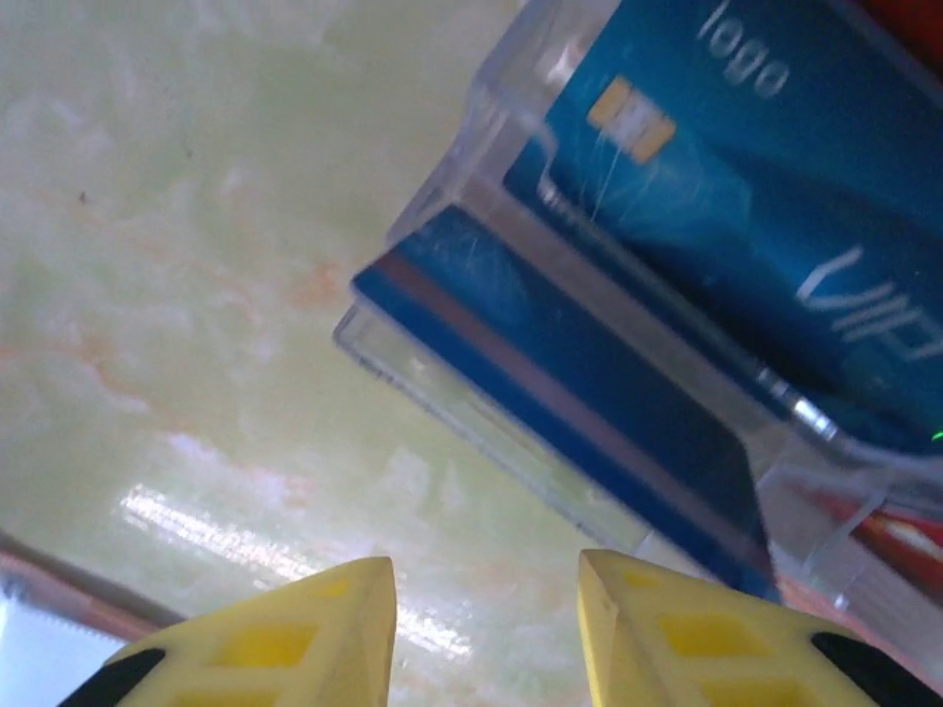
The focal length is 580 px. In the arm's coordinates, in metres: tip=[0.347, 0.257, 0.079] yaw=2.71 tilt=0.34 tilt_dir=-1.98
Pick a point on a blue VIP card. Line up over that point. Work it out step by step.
Blue VIP card: at (453, 286)
Where the gripper would land: (486, 464)
Offset right in the picture ≈ -0.004 m
Offset up in the picture ≈ 0.048 m
Picture right, in the arm's axes = (cos(yaw), sin(yaw)) = (cos(2.71), sin(2.71)) = (-0.908, 0.418)
Picture up, in the arm's axes = (-sin(yaw), cos(yaw)) = (-0.418, -0.908)
Move = offset right × picture right + offset up × picture up = -0.004 × (-0.908, 0.418) + 0.048 × (-0.418, -0.908) = (-0.016, -0.045) m
Goal = tip + move = (0.347, 0.257) + (-0.016, -0.045) = (0.331, 0.212) m
Distance to move = √((-0.016)² + (-0.045)²) = 0.048 m
Lined up before moving (within 0.02 m)? 0.048 ≥ 0.02, so no
